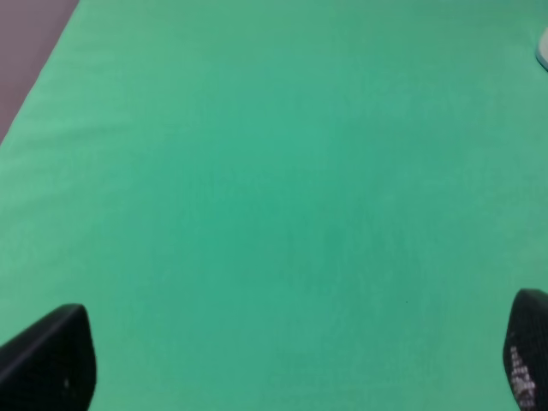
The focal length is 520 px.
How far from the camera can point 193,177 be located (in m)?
0.401

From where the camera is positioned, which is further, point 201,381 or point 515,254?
point 515,254

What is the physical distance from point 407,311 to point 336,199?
97 mm

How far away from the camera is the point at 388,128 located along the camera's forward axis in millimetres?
437

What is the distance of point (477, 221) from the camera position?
396 mm

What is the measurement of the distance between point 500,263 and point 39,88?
15.24 inches

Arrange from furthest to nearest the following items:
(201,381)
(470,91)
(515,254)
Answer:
(470,91) → (515,254) → (201,381)

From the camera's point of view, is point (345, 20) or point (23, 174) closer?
point (23, 174)

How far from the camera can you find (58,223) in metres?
0.375

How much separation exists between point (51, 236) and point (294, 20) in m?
0.292

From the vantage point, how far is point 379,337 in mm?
347

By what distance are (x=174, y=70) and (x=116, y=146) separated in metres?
0.091

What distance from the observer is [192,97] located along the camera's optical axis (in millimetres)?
441

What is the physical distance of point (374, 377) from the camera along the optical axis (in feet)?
1.095

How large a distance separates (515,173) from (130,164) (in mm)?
305

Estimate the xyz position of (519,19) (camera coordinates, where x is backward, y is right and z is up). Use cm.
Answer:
(-51.4, 24.1, 17.9)

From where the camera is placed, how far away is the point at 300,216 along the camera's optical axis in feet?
1.277

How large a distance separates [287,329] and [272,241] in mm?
65

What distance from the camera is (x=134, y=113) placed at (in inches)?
16.89

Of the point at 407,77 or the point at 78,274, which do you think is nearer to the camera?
the point at 78,274

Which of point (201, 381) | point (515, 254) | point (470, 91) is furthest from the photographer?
point (470, 91)

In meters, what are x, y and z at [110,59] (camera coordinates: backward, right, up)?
(-0.457, -0.142, 0.125)

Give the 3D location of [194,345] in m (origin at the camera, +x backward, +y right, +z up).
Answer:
(-0.337, -0.050, -0.092)
